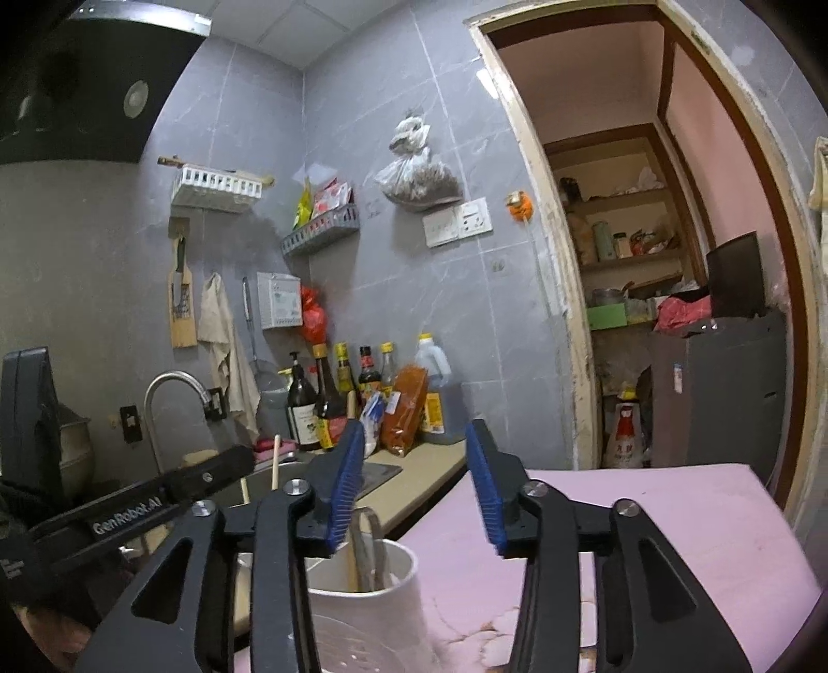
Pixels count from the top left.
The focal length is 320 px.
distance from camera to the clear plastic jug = 68cm
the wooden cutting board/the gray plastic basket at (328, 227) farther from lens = The gray plastic basket
